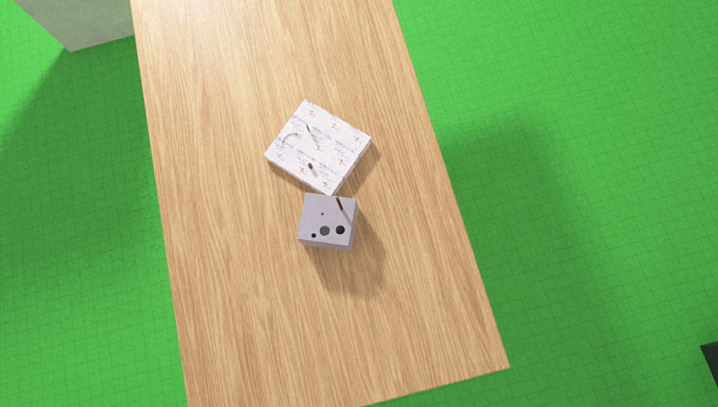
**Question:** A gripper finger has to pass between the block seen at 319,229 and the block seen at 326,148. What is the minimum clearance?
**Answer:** approximately 0.7 cm

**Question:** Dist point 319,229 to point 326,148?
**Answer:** approximately 18.5 cm

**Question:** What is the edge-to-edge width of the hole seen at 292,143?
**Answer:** approximately 4.6 cm

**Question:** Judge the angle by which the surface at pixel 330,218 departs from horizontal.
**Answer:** approximately 0 deg

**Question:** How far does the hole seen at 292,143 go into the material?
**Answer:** approximately 0.3 cm

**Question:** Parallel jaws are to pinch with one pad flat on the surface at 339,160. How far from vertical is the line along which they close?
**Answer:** approximately 0 deg

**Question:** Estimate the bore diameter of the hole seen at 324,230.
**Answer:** approximately 2.0 cm

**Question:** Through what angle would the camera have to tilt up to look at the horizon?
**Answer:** approximately 73 deg

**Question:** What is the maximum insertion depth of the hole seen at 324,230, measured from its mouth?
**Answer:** approximately 1.7 cm

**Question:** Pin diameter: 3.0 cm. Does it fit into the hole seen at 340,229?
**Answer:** nope

